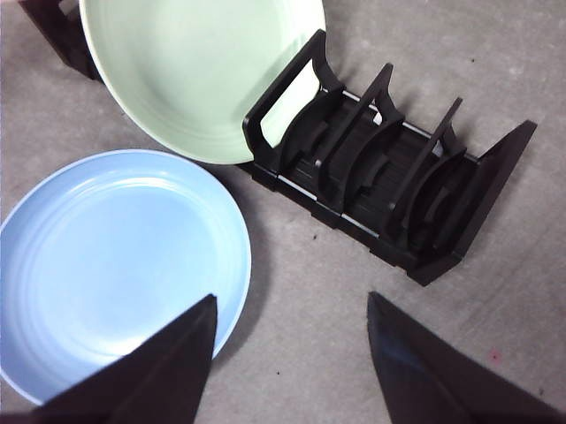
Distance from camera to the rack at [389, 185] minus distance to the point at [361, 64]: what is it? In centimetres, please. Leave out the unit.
-5.6
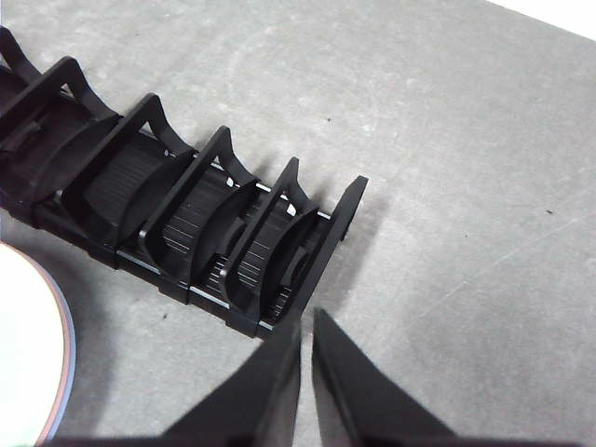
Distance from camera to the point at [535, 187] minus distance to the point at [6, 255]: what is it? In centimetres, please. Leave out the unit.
12.1
